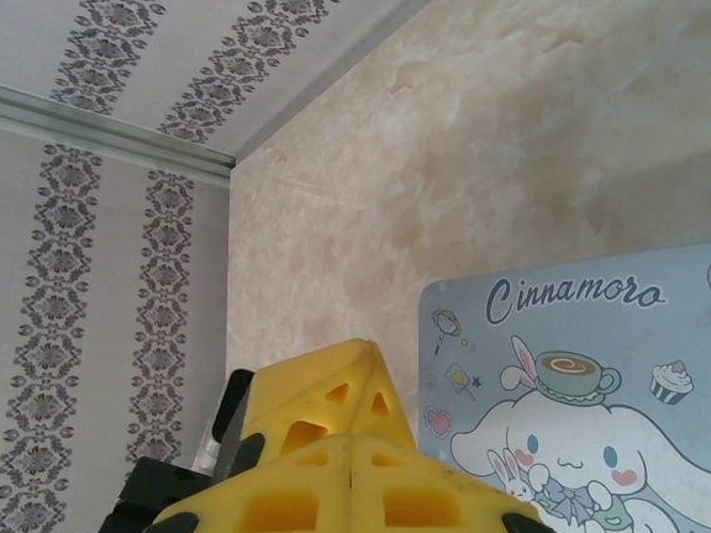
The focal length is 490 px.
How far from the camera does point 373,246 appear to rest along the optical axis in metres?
0.447

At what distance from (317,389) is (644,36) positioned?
11.44 inches

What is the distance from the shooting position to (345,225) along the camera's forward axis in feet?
1.592

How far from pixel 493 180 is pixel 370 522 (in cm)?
32.2

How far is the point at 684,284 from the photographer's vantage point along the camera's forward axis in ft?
0.603

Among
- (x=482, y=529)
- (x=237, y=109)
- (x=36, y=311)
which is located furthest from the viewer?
(x=237, y=109)

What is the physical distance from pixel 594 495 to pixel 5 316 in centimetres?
62.3

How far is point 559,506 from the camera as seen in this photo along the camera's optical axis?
8.20 inches

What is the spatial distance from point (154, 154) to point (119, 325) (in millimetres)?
251

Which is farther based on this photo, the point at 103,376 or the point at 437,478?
the point at 103,376

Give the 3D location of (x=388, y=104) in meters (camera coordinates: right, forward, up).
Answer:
(0.031, 0.458, 0.152)

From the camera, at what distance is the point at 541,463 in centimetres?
21.7

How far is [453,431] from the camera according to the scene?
0.842 feet

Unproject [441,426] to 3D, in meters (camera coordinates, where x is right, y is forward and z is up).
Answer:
(0.047, 0.264, -0.087)

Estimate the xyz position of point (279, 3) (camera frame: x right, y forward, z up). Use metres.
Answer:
(-0.075, 0.484, 0.262)

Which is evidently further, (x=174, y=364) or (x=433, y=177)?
(x=174, y=364)

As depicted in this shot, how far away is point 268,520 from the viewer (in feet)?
0.236

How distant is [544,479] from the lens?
0.215m

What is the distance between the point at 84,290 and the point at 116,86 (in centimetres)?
25.9

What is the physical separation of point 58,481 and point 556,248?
1.948ft

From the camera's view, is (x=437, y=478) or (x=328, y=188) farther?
(x=328, y=188)

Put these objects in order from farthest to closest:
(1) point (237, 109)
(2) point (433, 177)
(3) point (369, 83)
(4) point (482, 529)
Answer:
(1) point (237, 109) → (3) point (369, 83) → (2) point (433, 177) → (4) point (482, 529)

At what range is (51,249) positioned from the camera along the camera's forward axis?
0.604 metres
